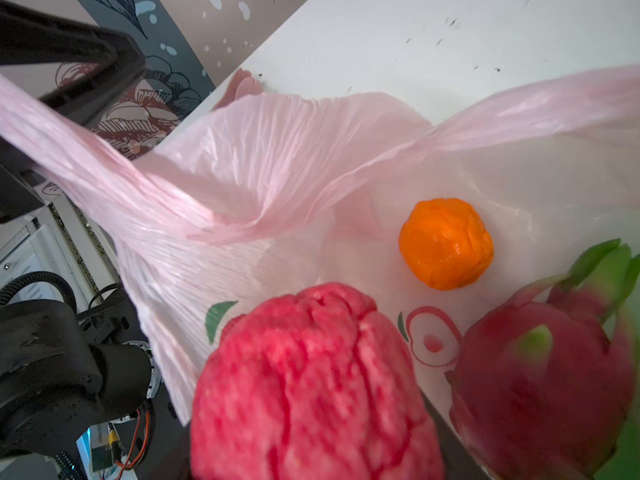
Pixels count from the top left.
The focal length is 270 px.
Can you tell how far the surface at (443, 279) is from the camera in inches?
8.3 in
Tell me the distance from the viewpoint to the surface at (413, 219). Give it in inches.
8.8 in
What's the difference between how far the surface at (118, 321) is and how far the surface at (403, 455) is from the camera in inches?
9.6 in
